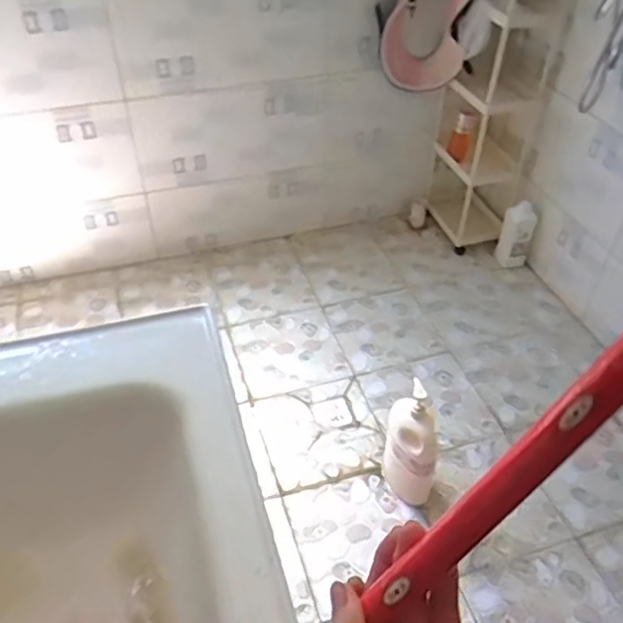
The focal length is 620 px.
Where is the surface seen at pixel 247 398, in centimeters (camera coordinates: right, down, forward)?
(-17.0, 23.1, 164.4)

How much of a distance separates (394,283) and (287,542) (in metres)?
0.913

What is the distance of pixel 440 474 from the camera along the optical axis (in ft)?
4.837

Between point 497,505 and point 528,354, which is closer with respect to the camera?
point 497,505

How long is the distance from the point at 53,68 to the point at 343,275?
1.008 m

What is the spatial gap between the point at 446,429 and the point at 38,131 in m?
1.319

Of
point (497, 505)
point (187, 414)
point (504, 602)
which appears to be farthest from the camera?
point (504, 602)

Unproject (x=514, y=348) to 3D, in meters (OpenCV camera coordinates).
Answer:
(0.588, 0.108, 1.791)

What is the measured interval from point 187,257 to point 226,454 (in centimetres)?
145.1

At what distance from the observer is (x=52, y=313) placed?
187.9cm

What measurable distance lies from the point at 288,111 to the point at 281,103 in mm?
38

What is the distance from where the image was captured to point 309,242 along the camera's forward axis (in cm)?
208.5

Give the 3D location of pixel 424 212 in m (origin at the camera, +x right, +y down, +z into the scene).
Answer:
(0.394, -0.345, 2.159)

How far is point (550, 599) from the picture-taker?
49.76 inches

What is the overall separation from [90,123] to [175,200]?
1.115 ft

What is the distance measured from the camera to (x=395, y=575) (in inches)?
12.26

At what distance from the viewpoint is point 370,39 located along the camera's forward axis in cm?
172.3

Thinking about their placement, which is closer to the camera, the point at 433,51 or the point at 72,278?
the point at 433,51

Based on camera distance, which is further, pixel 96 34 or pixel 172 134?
pixel 172 134

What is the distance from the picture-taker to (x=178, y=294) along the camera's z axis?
1.904m

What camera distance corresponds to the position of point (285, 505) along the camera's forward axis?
142.9 cm

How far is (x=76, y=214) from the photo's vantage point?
1.828 metres

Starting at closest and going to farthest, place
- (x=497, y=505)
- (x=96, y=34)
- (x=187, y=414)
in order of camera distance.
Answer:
1. (x=497, y=505)
2. (x=187, y=414)
3. (x=96, y=34)
